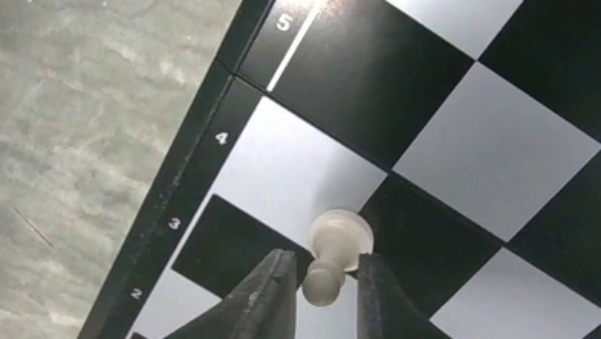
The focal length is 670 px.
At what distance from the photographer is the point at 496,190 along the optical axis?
14.3 cm

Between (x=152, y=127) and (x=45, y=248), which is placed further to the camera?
(x=45, y=248)

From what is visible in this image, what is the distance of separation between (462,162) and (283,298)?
2.04 inches

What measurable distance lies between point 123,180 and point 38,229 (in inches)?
1.61

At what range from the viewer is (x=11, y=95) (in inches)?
7.45

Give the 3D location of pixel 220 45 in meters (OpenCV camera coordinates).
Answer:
(-0.017, -0.027, 0.147)

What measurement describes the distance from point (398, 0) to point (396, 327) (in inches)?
2.54

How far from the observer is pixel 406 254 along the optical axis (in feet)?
0.520

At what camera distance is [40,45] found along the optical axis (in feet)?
0.581

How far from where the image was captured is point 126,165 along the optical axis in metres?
0.191

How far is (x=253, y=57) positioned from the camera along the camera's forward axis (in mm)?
143

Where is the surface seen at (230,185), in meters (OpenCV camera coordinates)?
(-0.017, 0.004, 0.163)

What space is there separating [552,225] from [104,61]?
4.62 inches

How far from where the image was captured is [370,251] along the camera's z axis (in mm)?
159

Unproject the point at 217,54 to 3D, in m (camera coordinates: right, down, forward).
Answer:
(-0.018, -0.025, 0.147)

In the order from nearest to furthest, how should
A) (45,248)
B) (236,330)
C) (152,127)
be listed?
1. (236,330)
2. (152,127)
3. (45,248)

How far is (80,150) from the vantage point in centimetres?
19.3

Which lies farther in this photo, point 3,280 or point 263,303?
point 3,280

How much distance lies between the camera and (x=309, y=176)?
0.155 metres

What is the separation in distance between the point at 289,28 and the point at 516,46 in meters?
0.045

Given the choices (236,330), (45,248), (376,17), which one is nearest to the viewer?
(236,330)

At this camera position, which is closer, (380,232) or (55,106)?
(380,232)

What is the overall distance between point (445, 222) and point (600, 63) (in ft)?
0.161
